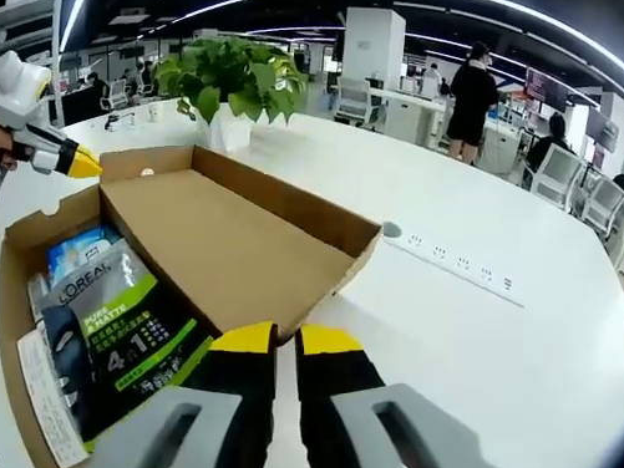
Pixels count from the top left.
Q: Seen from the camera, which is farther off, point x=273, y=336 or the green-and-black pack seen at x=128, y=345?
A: green-and-black pack seen at x=128, y=345
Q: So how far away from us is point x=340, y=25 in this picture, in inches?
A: 175.7
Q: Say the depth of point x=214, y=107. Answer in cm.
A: 44.0
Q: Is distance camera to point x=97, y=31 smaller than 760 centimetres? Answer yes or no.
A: yes
